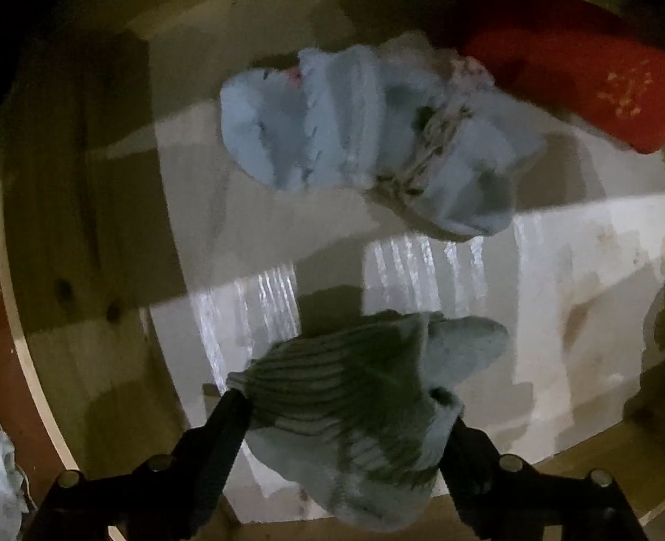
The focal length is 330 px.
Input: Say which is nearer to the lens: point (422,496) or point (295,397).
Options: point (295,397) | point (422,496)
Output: point (422,496)
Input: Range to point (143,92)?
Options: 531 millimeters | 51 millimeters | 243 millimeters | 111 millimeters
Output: 111 millimeters
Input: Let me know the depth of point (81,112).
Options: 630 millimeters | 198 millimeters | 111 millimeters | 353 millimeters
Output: 111 millimeters
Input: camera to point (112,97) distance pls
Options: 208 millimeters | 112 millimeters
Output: 112 millimeters
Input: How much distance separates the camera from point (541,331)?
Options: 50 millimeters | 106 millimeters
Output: 106 millimeters
